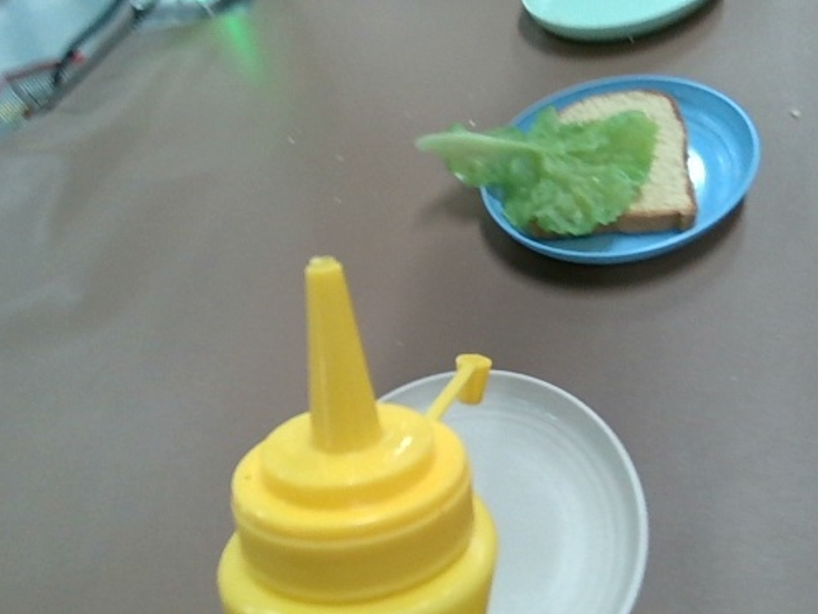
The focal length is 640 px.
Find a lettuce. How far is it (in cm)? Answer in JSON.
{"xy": [567, 178], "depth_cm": 45.5}
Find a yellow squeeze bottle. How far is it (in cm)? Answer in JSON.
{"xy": [357, 562], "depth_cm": 9.1}
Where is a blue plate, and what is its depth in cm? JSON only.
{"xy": [723, 137], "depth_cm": 47.2}
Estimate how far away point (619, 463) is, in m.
0.345
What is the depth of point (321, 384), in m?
0.098
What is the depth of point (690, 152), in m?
0.477
